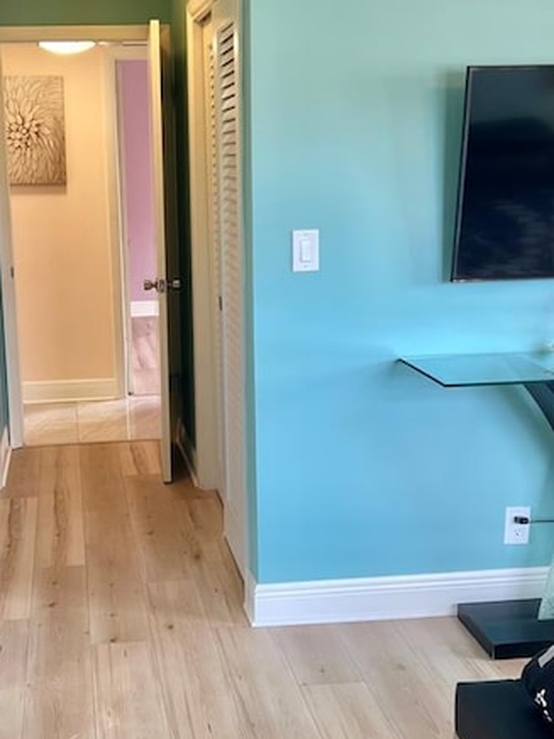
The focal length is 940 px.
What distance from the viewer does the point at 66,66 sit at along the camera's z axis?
5766 mm

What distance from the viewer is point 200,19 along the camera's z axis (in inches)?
146

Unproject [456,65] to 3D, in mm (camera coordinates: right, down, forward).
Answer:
(540, -925, 2901)

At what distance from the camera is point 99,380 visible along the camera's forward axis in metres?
6.06

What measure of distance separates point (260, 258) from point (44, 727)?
4.89ft

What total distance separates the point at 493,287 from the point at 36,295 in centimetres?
362

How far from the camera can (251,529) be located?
10.4 feet

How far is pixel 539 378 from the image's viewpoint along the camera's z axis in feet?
9.00

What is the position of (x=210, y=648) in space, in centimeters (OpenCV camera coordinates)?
(-21, 88, 299)

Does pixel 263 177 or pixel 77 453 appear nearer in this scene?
pixel 263 177

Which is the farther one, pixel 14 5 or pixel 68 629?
pixel 14 5

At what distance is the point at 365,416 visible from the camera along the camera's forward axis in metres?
3.05

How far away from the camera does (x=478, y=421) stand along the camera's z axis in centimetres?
313

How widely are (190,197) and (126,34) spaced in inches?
38.2

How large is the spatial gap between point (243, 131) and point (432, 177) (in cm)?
60

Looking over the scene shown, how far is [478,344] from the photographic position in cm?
305

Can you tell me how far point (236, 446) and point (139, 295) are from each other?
5143mm

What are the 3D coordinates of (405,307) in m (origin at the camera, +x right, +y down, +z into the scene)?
(0.40, -0.19, 2.99)

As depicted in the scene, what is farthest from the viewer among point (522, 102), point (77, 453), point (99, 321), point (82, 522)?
point (99, 321)

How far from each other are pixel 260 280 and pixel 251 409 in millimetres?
428

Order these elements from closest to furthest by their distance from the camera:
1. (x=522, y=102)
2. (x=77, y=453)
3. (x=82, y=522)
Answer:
(x=522, y=102) → (x=82, y=522) → (x=77, y=453)

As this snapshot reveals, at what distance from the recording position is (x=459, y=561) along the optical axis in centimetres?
322

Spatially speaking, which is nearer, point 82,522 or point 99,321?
point 82,522
